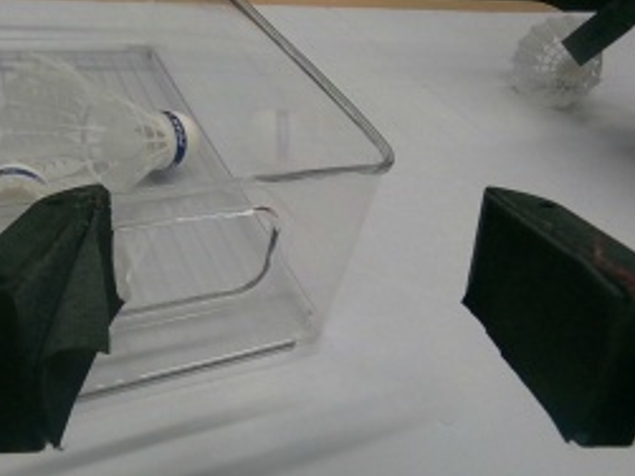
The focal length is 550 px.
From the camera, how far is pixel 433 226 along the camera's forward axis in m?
0.278

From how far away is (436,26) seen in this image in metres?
0.529

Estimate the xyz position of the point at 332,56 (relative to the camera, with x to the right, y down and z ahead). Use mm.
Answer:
(10, -135, 418)

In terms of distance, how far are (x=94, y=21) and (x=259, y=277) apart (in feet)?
0.973

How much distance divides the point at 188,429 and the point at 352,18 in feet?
1.386

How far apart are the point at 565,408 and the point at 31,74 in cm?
20.2

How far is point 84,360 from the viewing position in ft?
0.289

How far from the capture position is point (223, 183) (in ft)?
0.438

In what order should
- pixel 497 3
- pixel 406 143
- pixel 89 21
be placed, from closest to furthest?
pixel 406 143, pixel 89 21, pixel 497 3

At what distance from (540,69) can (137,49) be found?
30.1 cm

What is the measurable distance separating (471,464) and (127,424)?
4.33 inches

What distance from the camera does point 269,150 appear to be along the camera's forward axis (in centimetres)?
22.9

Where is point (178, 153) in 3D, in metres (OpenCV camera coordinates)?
(-0.062, -0.038, 0.241)

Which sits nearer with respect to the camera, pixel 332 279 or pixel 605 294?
pixel 605 294

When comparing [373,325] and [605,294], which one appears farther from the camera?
[373,325]

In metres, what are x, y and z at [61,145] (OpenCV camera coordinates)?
(-0.100, -0.036, 0.207)

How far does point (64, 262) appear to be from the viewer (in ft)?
0.262

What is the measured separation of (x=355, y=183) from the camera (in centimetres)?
15.1

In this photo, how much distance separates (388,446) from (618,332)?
0.115 meters

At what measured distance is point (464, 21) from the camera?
1.846 feet

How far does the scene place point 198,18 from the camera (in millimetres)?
274

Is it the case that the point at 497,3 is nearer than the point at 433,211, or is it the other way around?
the point at 433,211

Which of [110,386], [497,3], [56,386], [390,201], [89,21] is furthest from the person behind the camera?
[497,3]
